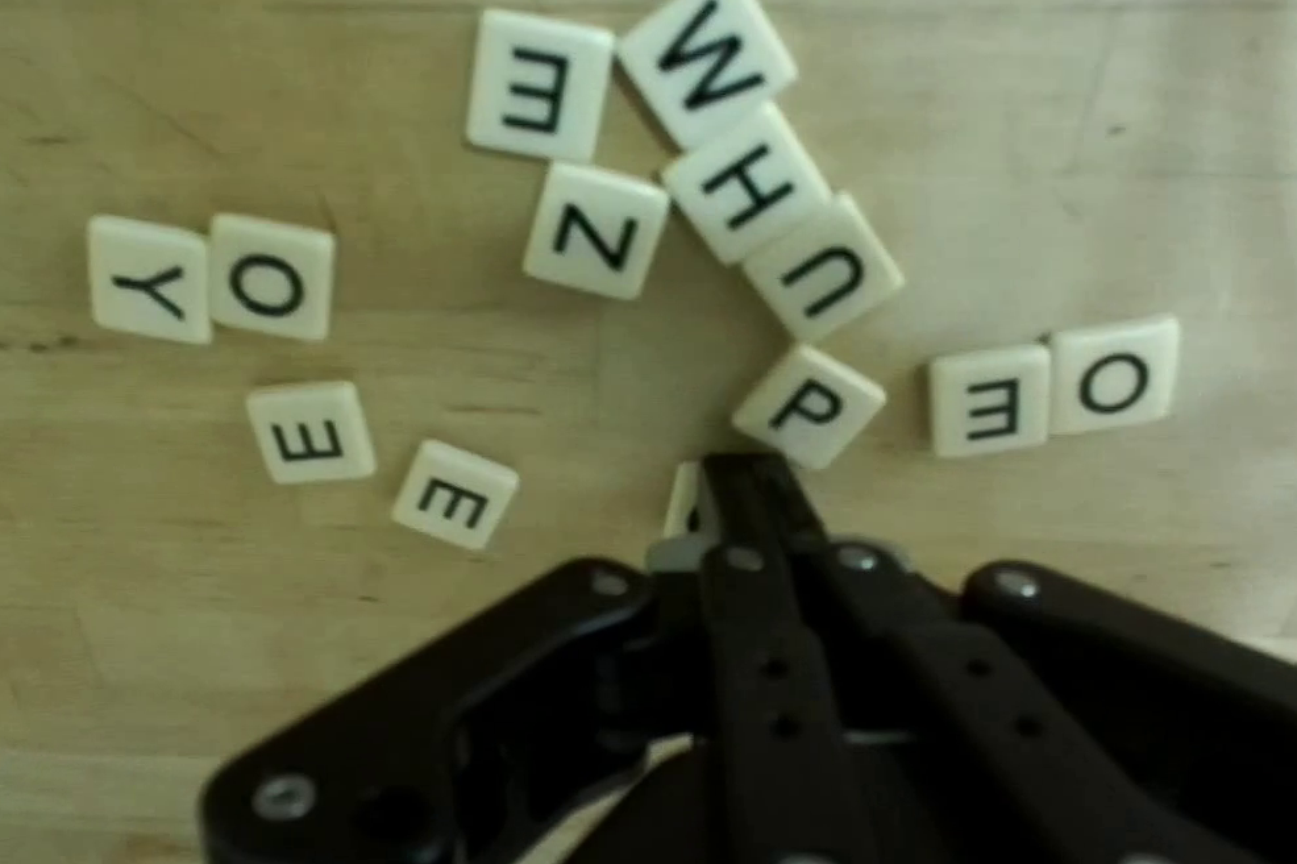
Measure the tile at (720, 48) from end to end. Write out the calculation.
Physical size ≈ 1.9 cm
Opposite edges: (645, 100), (767, 17)
Size in the image = √((767 - 645)² + (100 - 17)²) = 148 px
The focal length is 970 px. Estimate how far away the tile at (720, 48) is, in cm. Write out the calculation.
Distance from the camera = focal length × physical size / size in the image = 970 × 1.9 / 148 = 12.5 cm
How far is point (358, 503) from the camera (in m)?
0.182
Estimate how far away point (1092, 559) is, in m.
0.182
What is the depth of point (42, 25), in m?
0.138
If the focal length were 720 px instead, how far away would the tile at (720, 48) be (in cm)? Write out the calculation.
Distance from the camera = focal length × physical size / size in the image = 720 × 1.9 / 148 = 9.2 cm
